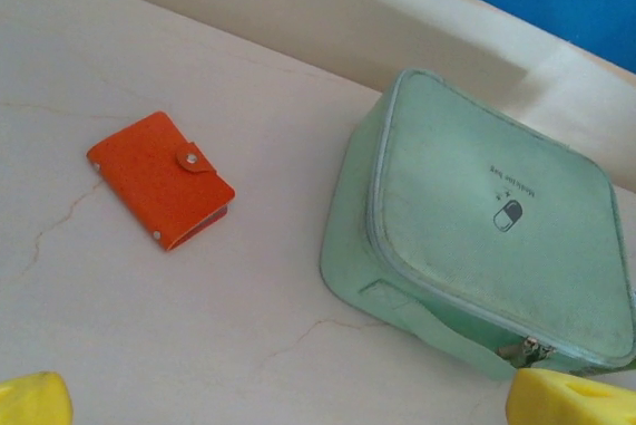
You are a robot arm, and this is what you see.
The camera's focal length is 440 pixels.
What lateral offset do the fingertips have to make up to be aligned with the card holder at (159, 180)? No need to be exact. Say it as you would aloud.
Left: ninety-nine millimetres.

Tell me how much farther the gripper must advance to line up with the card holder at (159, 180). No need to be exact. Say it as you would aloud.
Two hundred sixty-one millimetres.

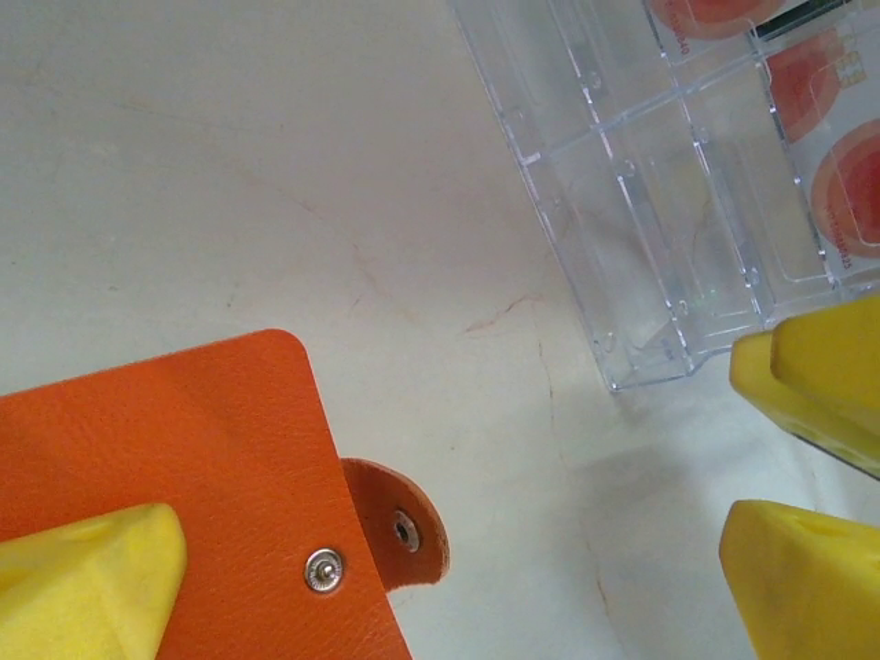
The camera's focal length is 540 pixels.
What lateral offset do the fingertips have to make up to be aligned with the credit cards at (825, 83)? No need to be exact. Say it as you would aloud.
Right: one hundred forty-five millimetres.

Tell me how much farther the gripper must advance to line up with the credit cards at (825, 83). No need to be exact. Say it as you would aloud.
One hundred fifty-seven millimetres.

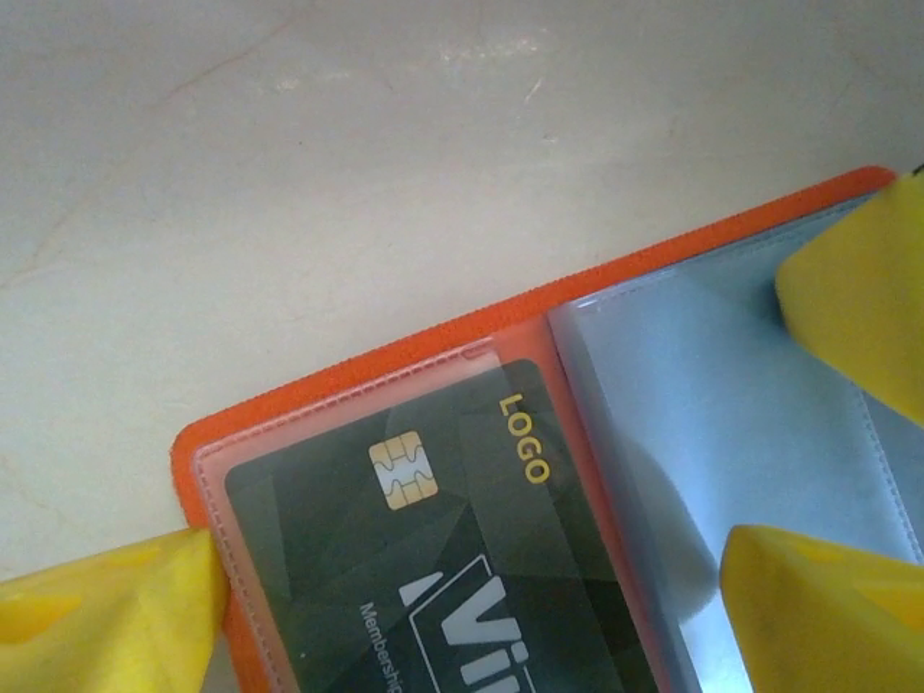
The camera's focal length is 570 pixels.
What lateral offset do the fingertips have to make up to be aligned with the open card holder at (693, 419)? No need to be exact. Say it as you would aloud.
Right: forty-one millimetres.

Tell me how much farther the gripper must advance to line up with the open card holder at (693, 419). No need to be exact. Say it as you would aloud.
Nineteen millimetres.

